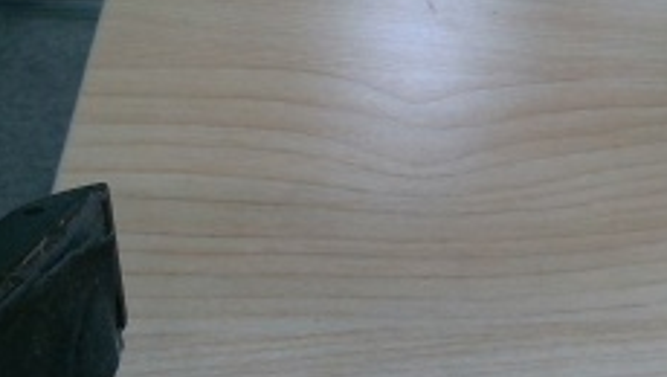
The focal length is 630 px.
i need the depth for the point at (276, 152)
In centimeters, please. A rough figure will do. 16 centimeters.
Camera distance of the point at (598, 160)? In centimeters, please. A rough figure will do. 17 centimeters.
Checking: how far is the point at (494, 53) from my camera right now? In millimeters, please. 197 millimeters.
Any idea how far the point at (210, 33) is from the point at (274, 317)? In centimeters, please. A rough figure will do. 9 centimeters.
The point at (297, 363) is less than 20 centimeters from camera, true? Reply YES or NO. YES.
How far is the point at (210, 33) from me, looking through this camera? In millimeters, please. 184 millimeters.
